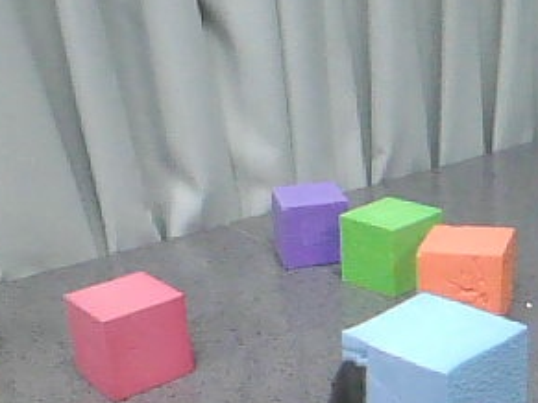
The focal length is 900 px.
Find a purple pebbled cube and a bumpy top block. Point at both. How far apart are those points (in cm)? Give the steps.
Purple pebbled cube: at (309, 209), depth: about 77.4 cm
Bumpy top block: at (383, 233), depth: about 71.0 cm
Offset across the image: about 6.4 cm
Depth offset = 77.4 - 71.0 = 6.4 cm
Straight-line distance = sqrt(offset across the image^2 + depth offset^2) = sqrt(6.4^2 + 6.4^2) = 9.1 cm
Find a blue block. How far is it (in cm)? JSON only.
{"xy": [448, 361], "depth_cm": 38.1}
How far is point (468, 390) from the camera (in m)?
0.388
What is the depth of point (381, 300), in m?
0.722
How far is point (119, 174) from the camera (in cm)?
82.5
